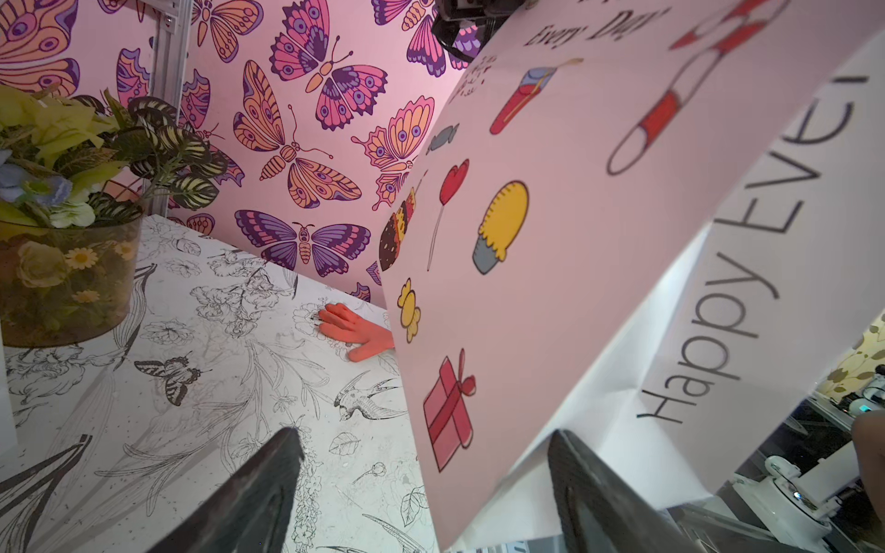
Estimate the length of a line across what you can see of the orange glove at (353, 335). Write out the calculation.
True span ≈ 14.6 cm
Edges: (318, 315), (381, 351)
Apparent span = √((381 − 318)² + (351 − 315)²) = 73 px
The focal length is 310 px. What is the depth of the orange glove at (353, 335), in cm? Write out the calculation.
Depth = focal length × true span ÷ apparent span = 310 × 14.6 ÷ 73 = 62.0 cm
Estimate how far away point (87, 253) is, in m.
0.36
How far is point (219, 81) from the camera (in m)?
0.62
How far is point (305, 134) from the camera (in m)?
0.66
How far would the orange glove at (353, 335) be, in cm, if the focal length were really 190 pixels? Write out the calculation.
Depth = focal length × true span ÷ apparent span = 190 × 14.6 ÷ 73 = 38.0 cm
